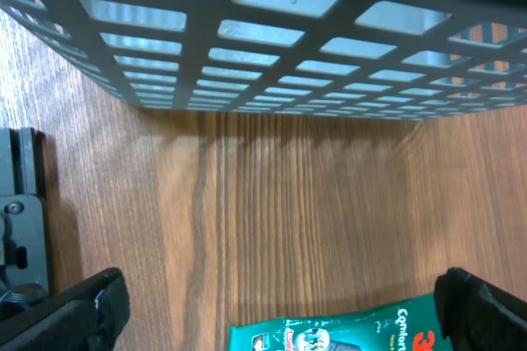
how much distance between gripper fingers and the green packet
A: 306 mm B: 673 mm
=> A
